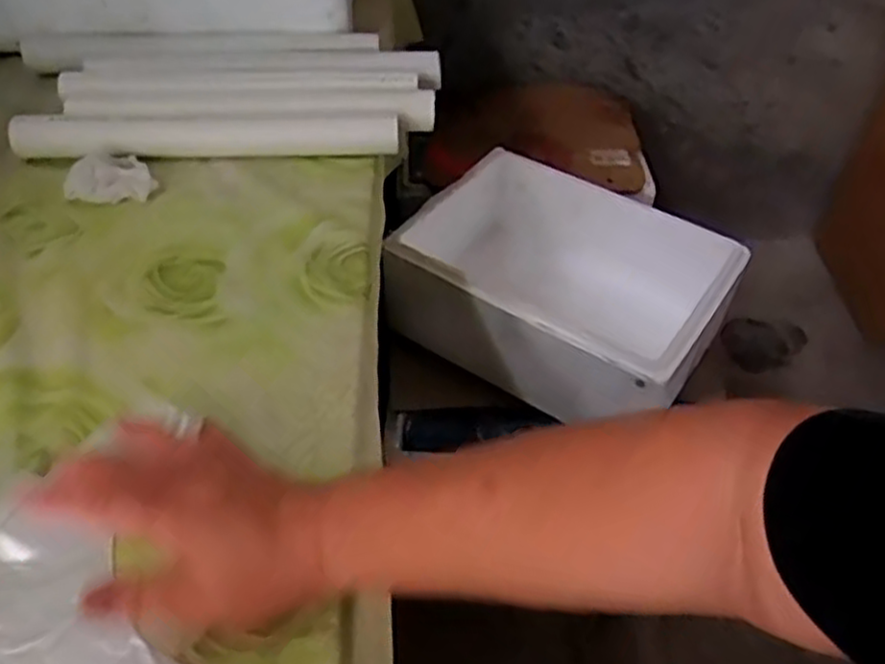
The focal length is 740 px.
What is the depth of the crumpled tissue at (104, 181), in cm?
66.6
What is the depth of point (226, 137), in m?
0.674
